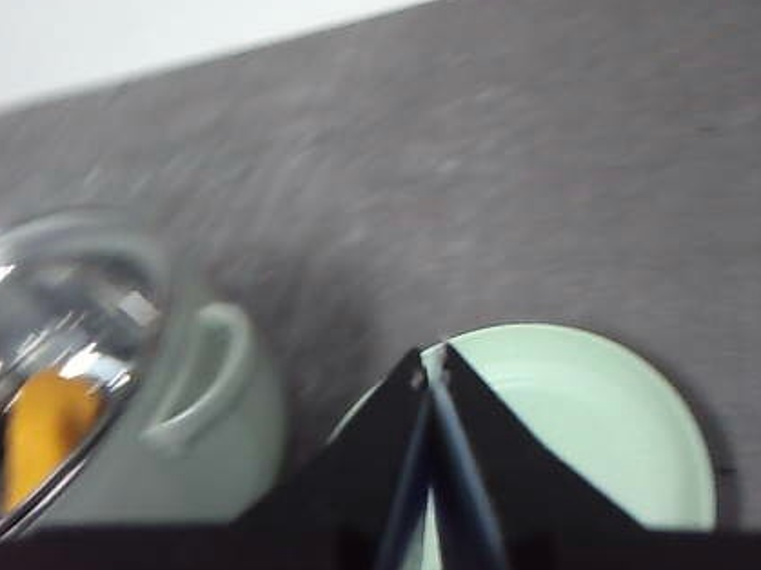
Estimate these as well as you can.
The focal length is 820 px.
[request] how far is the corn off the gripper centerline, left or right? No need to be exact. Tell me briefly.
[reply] That's 20 cm to the left.
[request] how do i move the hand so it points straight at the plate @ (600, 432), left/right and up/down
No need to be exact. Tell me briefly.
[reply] Shift 8 cm to the right and 17 cm down.
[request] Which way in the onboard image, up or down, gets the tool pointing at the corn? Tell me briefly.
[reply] In the picture, down.
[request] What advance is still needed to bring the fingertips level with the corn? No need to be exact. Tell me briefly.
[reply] Close to 25 cm.
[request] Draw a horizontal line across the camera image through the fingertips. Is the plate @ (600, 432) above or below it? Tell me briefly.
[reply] The plate @ (600, 432) appears below the fingertips in the camera image.
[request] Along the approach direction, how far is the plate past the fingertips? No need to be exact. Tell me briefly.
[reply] It's 22 cm.
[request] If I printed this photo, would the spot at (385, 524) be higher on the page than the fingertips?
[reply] No.
